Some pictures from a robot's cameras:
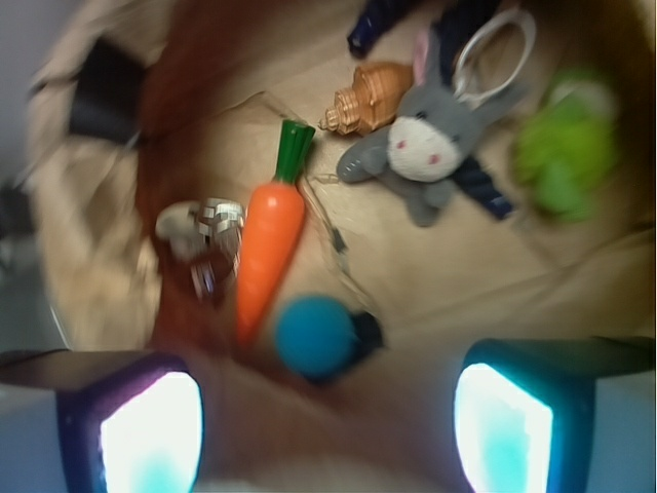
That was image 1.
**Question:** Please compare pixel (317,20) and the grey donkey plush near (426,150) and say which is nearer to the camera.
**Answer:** The grey donkey plush near (426,150) is nearer the lens.

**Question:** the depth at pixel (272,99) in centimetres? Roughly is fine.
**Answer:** Roughly 17 centimeters from the viewpoint.

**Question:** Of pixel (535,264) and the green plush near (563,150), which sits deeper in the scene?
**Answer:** The more distant is pixel (535,264).

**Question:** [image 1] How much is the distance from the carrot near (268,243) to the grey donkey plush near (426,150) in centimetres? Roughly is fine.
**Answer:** 8 centimeters or so.

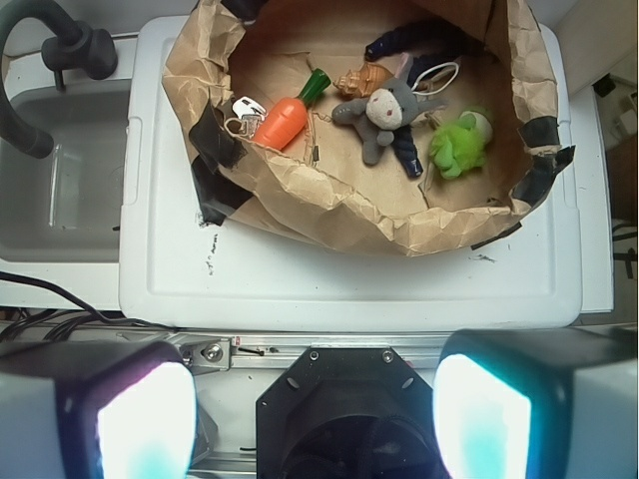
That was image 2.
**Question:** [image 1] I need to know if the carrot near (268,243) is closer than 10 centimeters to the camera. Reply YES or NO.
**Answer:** NO

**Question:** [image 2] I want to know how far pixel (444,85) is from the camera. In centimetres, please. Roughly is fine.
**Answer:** It's roughly 26 centimeters from the lens.

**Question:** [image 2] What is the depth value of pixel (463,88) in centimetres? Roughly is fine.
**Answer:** I'd say 27 centimeters.

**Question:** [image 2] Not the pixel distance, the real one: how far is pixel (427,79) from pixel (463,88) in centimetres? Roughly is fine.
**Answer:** Around 3 centimeters.

